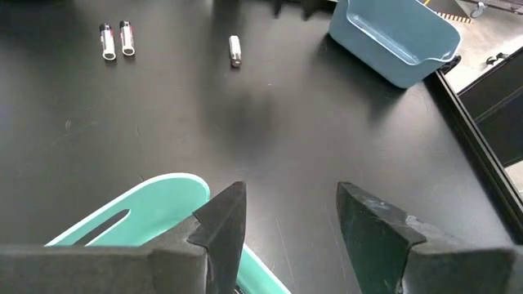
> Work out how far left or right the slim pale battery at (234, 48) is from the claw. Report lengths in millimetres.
left by 54 mm
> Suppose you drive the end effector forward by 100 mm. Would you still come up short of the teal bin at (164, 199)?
nope
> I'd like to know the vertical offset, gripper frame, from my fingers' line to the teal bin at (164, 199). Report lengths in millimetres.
down by 53 mm
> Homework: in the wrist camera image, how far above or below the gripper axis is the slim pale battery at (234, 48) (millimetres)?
up by 57 mm
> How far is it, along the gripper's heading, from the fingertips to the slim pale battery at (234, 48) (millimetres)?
314 mm
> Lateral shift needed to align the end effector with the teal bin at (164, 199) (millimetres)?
left by 88 mm
